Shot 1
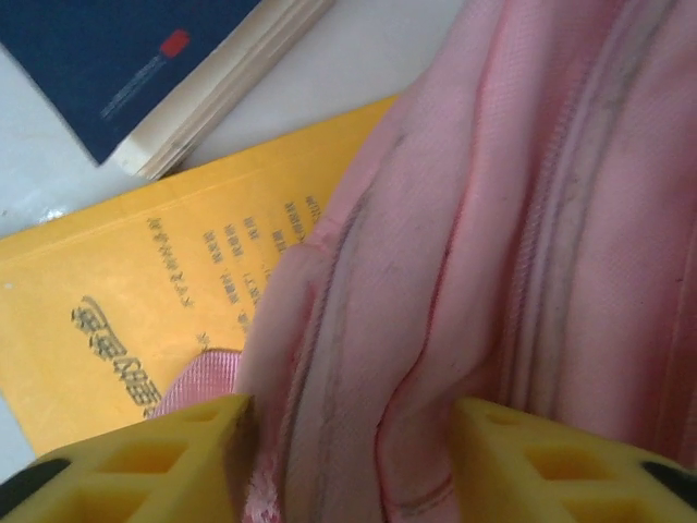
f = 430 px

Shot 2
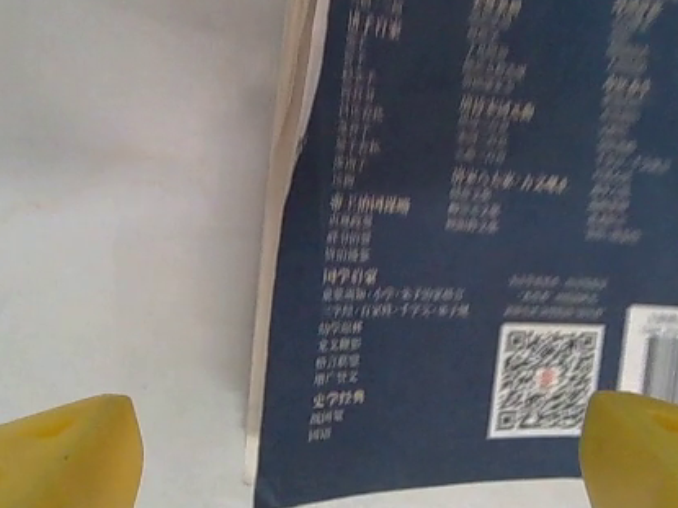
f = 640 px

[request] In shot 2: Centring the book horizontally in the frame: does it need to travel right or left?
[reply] left
